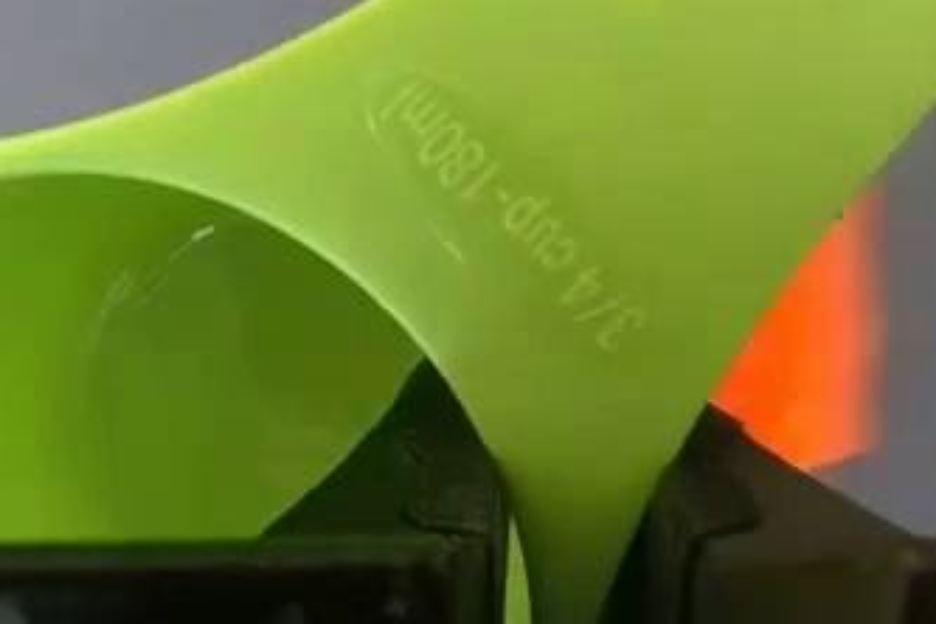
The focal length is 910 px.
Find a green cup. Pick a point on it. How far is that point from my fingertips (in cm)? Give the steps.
Where the fingertips would meet: at (530, 353), depth ~ 11.0 cm
Green cup: at (80, 344), depth ~ 11.9 cm
Forward = object depth - fingertip depth = 11.9 - 11.0 = 0.9 cm
Right of the fingertips ~ -5.8 cm
Down from the fingertips ~ 0.1 cm
Straight-line distance = sqrt(forward**2 + right**2 + down**2) = sqrt(0.9**2 + (-5.8)**2 + 0.1**2) = 5.9 cm
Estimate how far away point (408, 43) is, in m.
0.078
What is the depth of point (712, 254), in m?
0.079
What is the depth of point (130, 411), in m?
0.123
